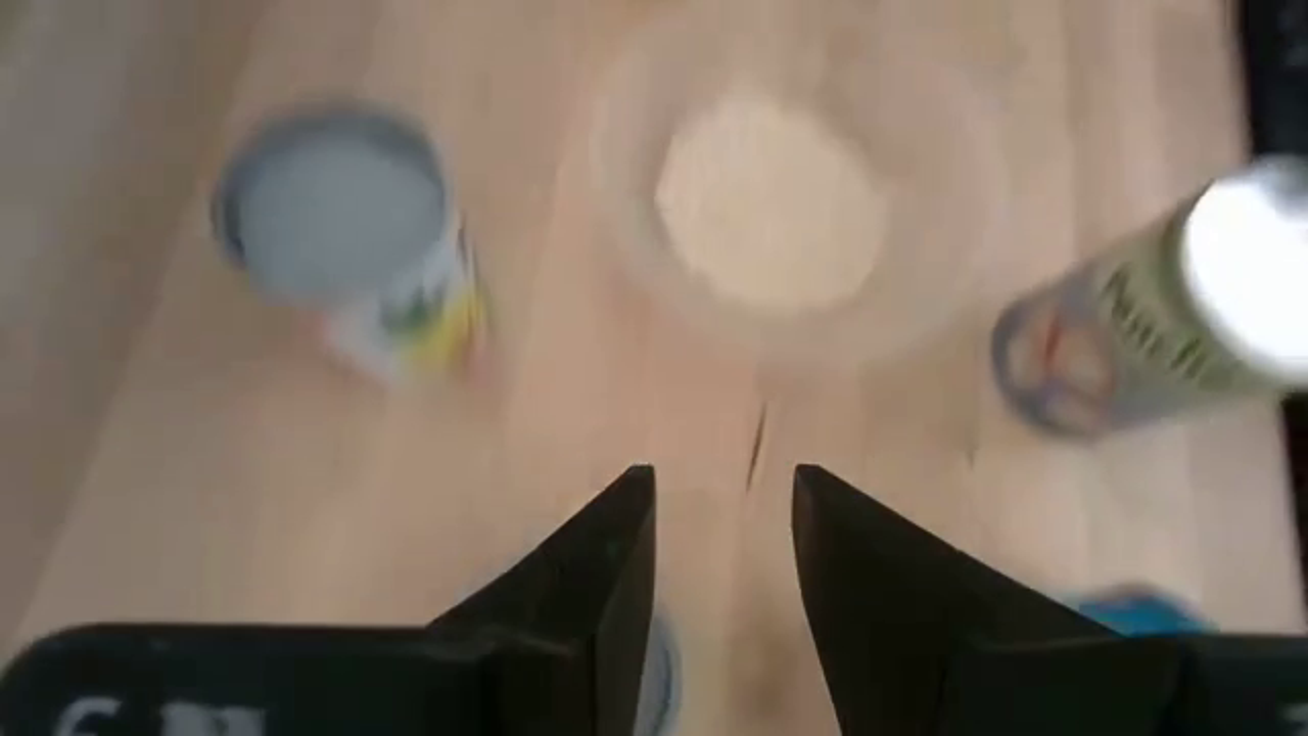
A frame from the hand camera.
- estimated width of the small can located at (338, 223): 5.5cm.
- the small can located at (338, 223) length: 9.4cm.
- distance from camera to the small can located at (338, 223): 17.9cm.
